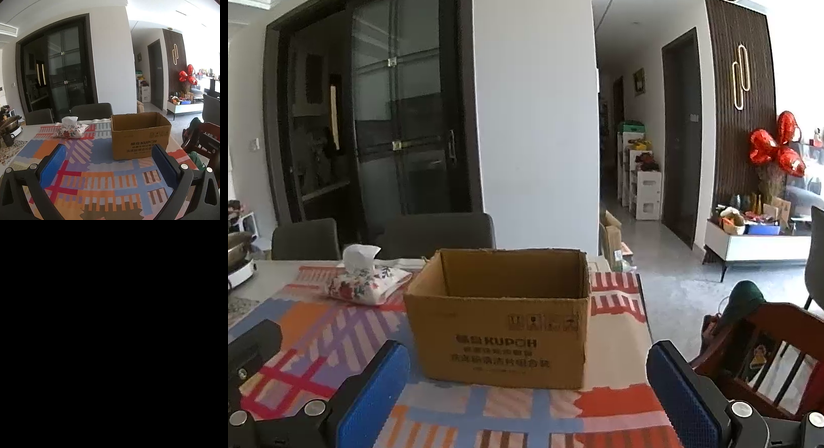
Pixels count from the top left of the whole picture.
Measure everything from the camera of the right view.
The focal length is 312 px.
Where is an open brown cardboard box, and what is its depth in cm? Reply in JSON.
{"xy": [501, 316], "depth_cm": 35.8}
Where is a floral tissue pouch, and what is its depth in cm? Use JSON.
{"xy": [367, 281], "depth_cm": 61.7}
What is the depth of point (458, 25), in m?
1.302
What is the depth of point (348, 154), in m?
1.619
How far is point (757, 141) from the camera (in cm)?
186.4
